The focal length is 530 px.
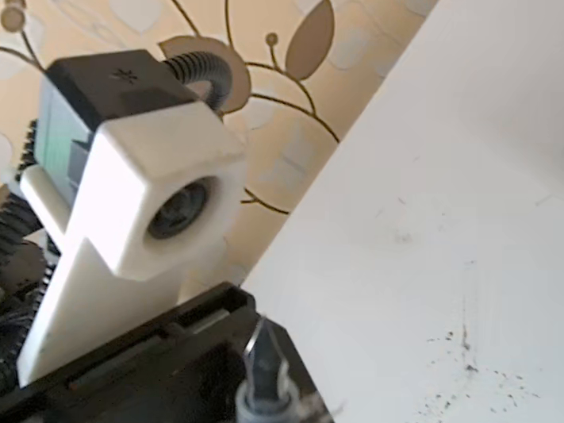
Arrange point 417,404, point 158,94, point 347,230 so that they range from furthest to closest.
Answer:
point 347,230 > point 417,404 > point 158,94

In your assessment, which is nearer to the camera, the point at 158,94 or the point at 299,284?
the point at 158,94

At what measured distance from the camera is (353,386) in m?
0.512

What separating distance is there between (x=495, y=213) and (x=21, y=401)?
1.349 feet

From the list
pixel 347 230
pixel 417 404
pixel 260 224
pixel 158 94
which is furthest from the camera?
pixel 260 224

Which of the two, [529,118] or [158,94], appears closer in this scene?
[158,94]

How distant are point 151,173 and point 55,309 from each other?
5.6 centimetres

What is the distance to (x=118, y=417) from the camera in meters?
0.146

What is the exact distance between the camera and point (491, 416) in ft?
1.307

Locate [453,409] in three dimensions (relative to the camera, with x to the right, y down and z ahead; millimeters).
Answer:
(128, 136, 423)

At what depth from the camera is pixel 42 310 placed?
14.5cm

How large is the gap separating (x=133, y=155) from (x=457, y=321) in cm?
39.6

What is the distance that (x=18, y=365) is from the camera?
16.2 cm

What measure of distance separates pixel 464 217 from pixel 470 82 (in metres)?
0.151

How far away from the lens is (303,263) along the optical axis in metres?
0.655

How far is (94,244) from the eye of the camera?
0.122 metres

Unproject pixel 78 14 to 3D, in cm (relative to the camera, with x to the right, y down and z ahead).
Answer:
(-24.3, -22.1, 60.8)

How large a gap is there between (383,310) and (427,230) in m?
0.083

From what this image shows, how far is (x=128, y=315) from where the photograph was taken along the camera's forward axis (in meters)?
0.164

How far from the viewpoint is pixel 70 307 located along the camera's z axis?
5.65 inches

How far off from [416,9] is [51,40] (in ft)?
1.604

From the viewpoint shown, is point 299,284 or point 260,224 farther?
point 260,224

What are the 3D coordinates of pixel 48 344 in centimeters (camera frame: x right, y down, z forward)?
(-6.4, 3.3, 14.9)
